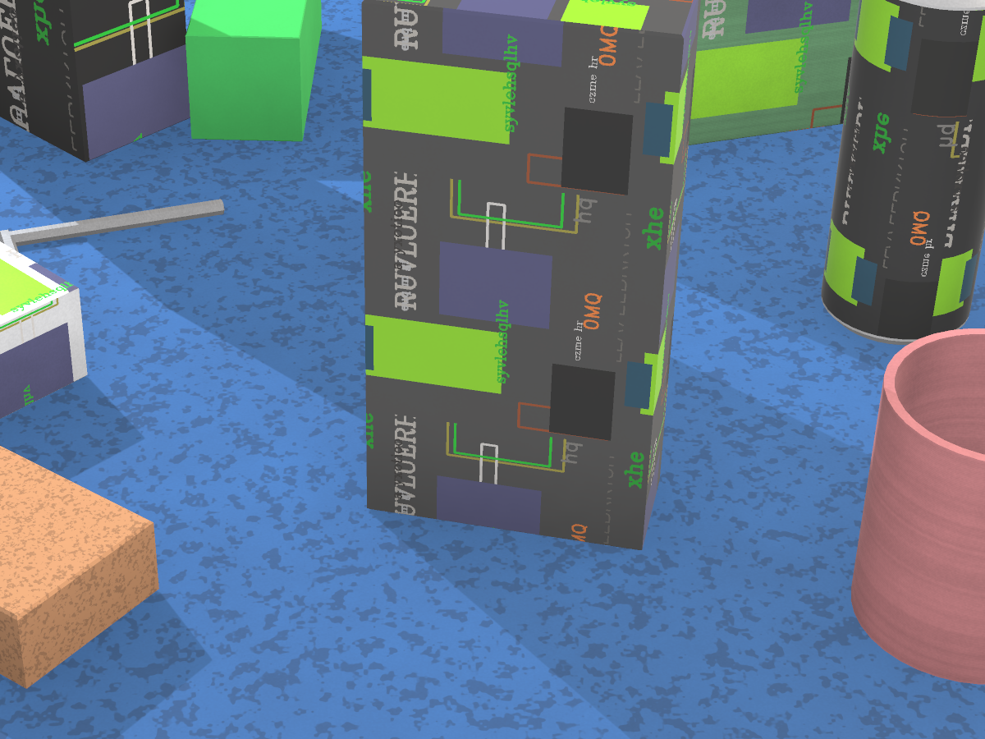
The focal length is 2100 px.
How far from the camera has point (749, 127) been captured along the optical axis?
2.841 feet

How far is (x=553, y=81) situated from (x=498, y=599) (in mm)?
157

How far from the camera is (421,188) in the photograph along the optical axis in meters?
0.587

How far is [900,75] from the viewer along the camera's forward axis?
683 mm

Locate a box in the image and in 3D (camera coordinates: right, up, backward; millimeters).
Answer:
(523,257), at (9, 32, -592)

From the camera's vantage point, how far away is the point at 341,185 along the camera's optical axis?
827 mm

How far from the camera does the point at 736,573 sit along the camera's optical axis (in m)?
0.634

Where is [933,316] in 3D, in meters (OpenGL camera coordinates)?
(0.153, 0.018, -0.731)

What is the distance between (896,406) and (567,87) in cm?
12.5

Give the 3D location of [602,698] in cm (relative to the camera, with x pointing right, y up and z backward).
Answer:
(3.1, -9.2, -58.7)

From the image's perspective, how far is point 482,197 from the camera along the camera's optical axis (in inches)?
23.02

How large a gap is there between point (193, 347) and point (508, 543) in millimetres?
151

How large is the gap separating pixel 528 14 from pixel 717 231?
0.265 meters

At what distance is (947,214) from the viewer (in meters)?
0.708

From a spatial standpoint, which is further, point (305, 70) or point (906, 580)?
point (305, 70)

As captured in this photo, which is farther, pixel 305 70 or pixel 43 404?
pixel 305 70

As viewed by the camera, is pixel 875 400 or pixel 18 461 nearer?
pixel 18 461

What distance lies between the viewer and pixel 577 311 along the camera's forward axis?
0.598 m
